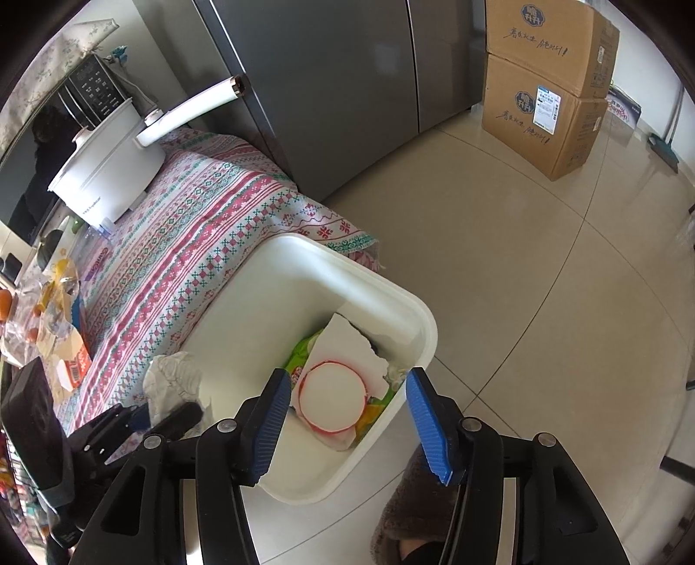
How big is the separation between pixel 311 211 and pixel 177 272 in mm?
163

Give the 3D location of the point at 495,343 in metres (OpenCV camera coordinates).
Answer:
(0.277, 0.072, 0.451)

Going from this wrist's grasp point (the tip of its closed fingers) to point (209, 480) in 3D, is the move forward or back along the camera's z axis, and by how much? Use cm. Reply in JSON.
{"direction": "back", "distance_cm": 7.7}

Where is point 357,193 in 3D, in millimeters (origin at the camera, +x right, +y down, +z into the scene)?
(20, -287, 640)

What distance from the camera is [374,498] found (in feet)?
1.27

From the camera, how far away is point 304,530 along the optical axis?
37.8 cm

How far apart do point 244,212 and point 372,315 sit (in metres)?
0.19

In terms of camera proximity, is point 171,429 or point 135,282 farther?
point 135,282

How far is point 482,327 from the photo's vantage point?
1.533ft

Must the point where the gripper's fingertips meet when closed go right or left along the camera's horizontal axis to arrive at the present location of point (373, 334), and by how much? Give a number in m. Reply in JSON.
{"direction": "right", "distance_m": 0.035}

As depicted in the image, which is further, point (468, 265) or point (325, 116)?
point (468, 265)

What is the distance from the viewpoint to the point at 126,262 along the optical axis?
0.28 m

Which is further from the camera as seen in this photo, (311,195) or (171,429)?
(311,195)

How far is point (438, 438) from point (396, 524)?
0.37 meters

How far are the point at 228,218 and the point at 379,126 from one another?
482mm

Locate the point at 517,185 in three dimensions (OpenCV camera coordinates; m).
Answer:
(0.465, -0.333, 0.578)

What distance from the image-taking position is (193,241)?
254 mm

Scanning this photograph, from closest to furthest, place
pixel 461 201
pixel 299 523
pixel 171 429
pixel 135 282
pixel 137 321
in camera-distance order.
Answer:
pixel 171 429
pixel 137 321
pixel 135 282
pixel 299 523
pixel 461 201

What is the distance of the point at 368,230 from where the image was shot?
0.59m

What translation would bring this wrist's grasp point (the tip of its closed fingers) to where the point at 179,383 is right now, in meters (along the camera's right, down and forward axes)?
(-0.131, 0.023, 0.040)

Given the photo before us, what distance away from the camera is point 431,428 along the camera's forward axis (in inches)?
3.12

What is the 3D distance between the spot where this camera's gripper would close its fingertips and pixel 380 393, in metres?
0.30

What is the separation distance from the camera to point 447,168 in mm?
632

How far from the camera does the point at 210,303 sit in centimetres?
26.6

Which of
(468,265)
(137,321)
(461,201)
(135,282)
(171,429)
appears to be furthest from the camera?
(461,201)

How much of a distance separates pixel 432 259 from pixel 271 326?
1.158 ft

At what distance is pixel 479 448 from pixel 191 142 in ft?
2.53
